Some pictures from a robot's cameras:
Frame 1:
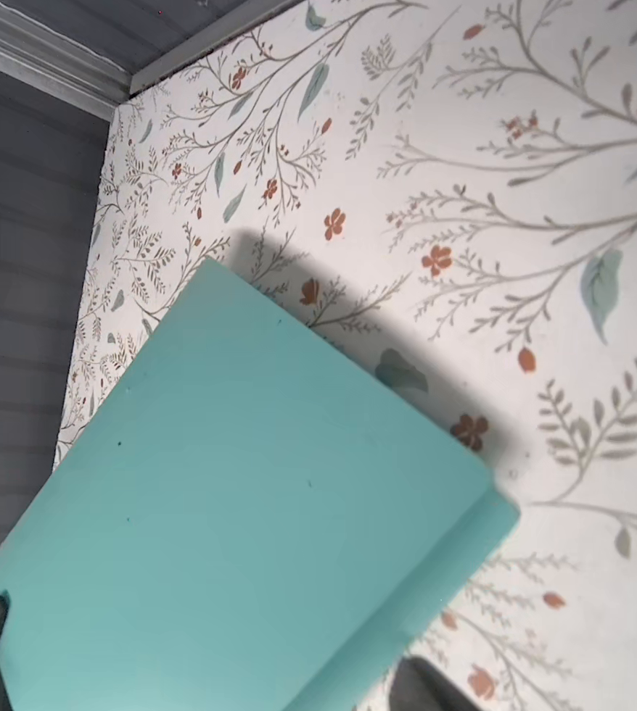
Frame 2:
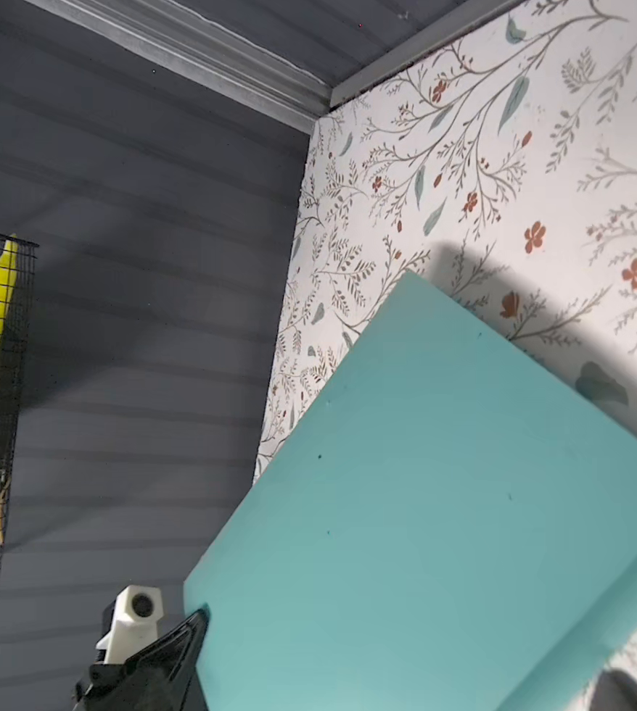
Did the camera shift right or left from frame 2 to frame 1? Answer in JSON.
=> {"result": "right"}
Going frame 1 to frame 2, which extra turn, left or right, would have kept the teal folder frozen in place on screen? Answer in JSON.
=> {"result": "right"}
